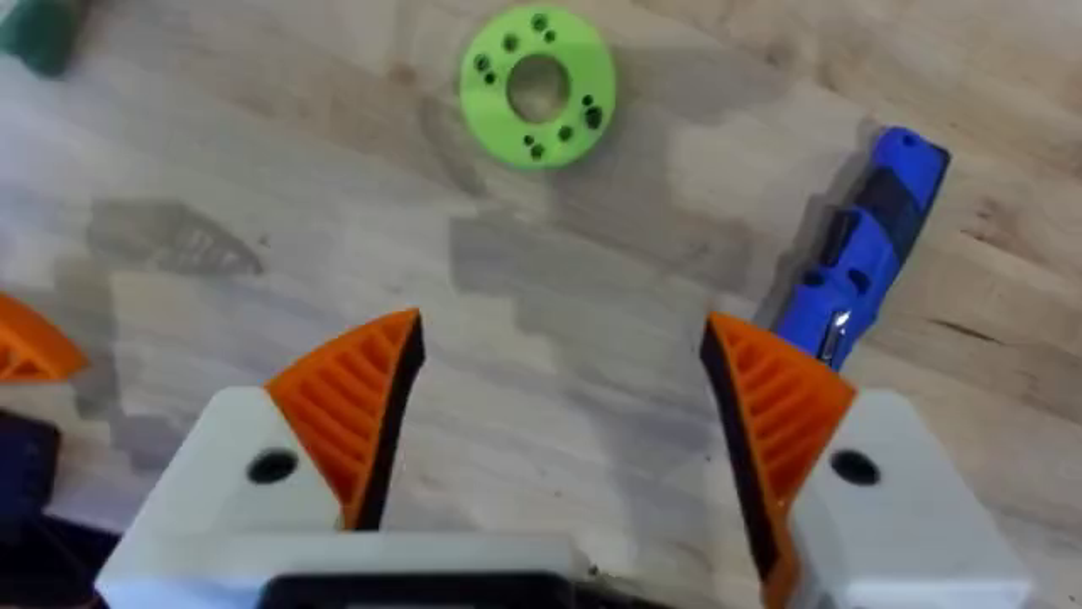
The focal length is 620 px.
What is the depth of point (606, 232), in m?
0.40
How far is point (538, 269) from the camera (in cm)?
40.6
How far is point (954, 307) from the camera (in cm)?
43.0
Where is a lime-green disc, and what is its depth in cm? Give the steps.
Pixel: (535, 31)
Opposite edges: (460, 87), (616, 87)
Size in the image = 616 - 460 = 156 px
True size ≈ 8.9 cm
Depth = focal length × true size / size in the image = 620 × 8.9 / 156 = 35.4 cm
